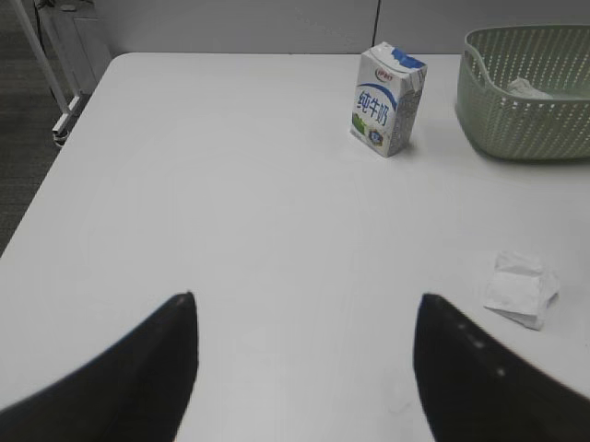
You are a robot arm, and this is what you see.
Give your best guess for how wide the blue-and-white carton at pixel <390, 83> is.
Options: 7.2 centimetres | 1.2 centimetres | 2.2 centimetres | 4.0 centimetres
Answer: 7.2 centimetres
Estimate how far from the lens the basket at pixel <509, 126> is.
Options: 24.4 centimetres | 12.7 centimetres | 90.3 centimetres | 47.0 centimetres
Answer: 47.0 centimetres
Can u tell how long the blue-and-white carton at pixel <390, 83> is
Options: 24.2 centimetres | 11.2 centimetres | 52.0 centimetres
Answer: 11.2 centimetres
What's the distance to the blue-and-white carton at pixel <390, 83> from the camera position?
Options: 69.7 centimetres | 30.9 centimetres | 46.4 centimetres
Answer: 46.4 centimetres
